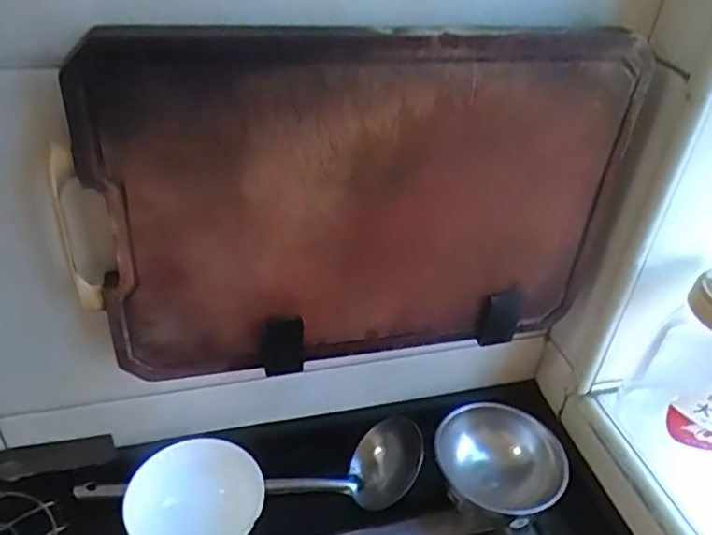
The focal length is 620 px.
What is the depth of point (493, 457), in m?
0.566
